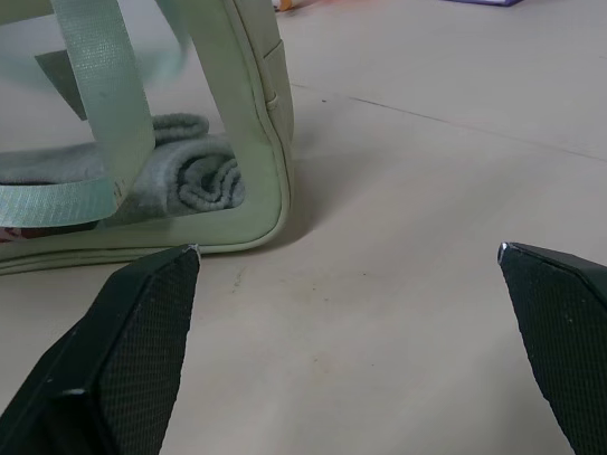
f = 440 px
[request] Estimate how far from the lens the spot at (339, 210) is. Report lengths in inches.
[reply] 9.5 inches
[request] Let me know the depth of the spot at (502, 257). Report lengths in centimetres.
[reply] 9.9 centimetres
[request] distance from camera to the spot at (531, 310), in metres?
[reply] 0.089 metres
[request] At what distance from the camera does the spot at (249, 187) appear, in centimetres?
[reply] 21.4 centimetres
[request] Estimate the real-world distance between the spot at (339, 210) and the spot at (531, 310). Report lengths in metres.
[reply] 0.156 metres
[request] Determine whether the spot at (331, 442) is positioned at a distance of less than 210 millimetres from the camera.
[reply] Yes
